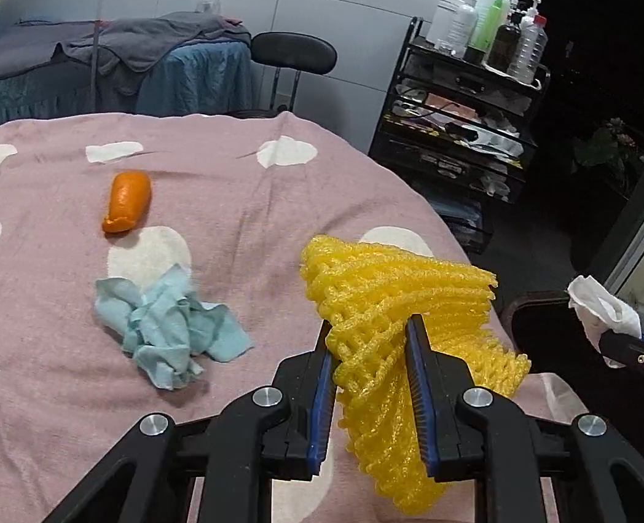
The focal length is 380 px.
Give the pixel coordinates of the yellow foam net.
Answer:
[404, 311]

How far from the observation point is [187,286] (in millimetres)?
239

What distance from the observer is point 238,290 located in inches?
11.18

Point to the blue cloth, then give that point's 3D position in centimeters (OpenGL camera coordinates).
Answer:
(168,332), at (-9.5, -4.4, -21.5)

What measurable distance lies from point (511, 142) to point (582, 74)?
204.4cm

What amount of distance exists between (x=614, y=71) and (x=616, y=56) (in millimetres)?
117

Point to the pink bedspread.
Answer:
[35, 298]

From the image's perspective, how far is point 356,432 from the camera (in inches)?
4.15

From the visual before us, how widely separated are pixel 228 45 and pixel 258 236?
977mm

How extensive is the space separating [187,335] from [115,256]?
3.83 inches

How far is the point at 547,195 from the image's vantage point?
244.5 centimetres

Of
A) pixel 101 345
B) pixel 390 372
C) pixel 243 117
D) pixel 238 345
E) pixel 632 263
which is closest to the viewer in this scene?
pixel 390 372

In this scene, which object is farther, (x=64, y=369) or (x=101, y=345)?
(x=101, y=345)

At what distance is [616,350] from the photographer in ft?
0.564

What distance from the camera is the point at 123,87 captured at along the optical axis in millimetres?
763

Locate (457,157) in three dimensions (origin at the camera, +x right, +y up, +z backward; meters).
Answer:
(0.274, 0.213, -0.716)

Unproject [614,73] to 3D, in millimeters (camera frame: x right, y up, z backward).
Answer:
(1940, 1255, -1739)

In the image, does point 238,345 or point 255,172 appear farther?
point 255,172

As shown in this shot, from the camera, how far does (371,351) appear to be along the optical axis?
4.06 inches

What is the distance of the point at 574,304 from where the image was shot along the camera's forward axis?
0.176 m
